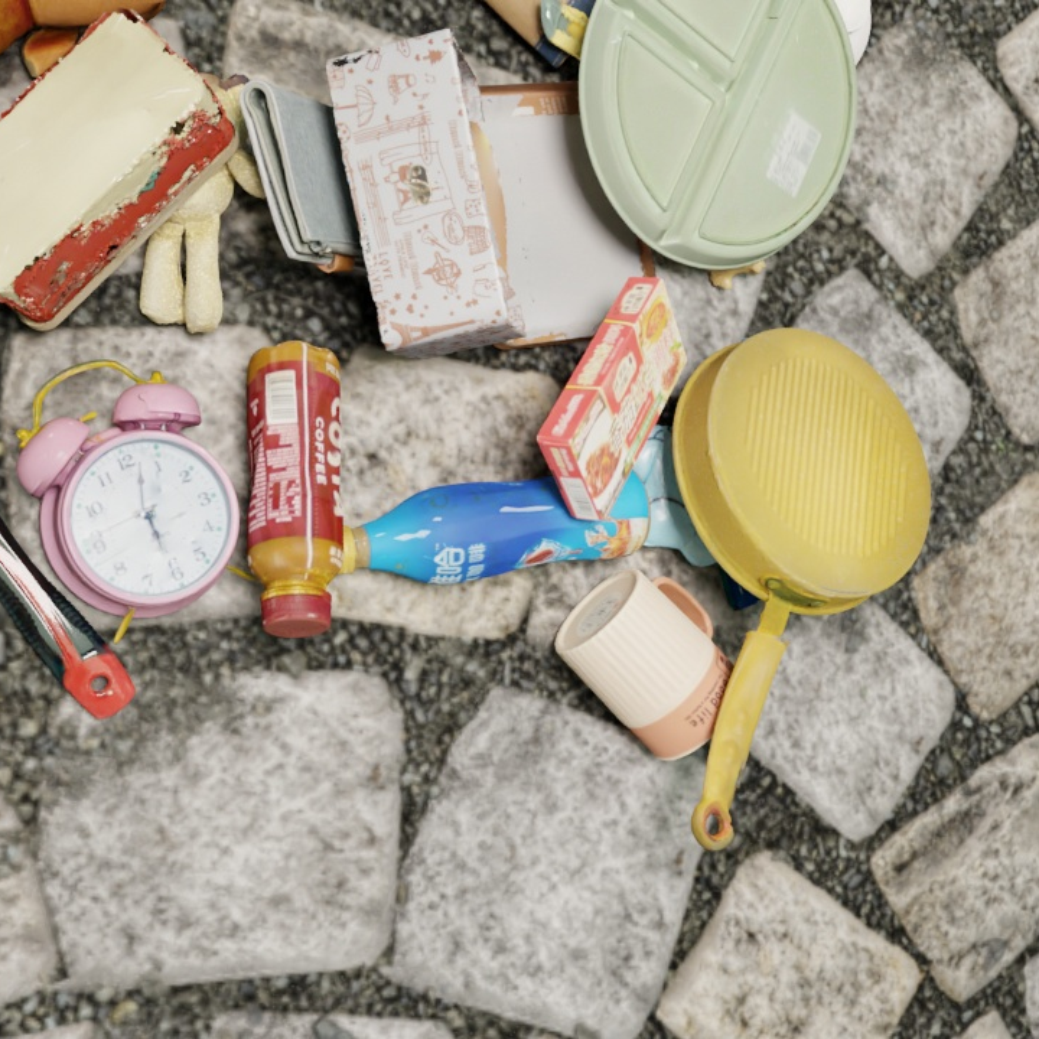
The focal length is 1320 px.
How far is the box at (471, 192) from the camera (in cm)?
85.7
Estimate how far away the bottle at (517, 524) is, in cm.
86.1
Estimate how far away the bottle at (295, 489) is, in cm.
79.4
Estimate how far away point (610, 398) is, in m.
0.839
